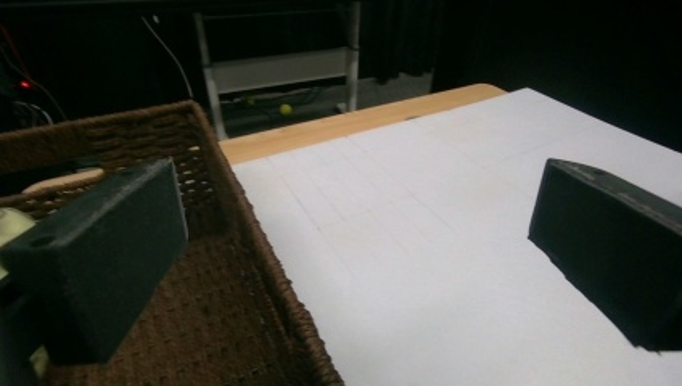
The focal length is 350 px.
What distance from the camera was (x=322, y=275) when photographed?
0.309m

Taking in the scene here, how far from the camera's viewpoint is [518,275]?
317mm

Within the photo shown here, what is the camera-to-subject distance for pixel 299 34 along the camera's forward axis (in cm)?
168.2

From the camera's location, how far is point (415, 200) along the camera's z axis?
0.397m

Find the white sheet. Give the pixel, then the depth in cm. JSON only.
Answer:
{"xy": [419, 234], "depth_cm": 35.5}

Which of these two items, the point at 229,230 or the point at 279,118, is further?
the point at 279,118

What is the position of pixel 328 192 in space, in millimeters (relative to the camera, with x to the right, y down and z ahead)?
(-15, -2, 403)

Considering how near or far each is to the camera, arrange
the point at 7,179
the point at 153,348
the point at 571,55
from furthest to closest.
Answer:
1. the point at 7,179
2. the point at 571,55
3. the point at 153,348

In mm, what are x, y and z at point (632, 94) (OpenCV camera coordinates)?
(569, -194, 677)

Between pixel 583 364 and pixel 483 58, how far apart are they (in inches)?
45.65

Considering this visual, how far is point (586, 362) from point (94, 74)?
5.761 feet

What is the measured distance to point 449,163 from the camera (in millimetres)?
459

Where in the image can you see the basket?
(242, 266)

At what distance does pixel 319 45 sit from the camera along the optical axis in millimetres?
1762

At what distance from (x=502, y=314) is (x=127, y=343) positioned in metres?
0.290

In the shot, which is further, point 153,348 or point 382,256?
point 382,256

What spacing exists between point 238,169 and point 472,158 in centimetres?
30.6

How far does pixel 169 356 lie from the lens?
0.808 feet

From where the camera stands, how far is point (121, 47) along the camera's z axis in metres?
1.337
